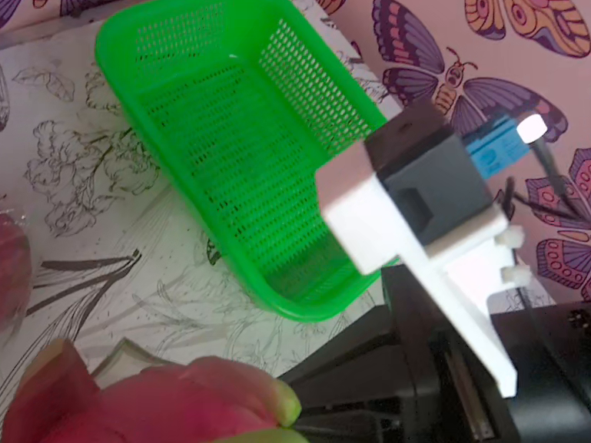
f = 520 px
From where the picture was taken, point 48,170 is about 21.5 inches away.
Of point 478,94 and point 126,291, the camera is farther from point 478,94.
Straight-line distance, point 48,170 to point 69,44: 6.7 inches.
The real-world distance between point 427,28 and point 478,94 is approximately 4.5 inches.
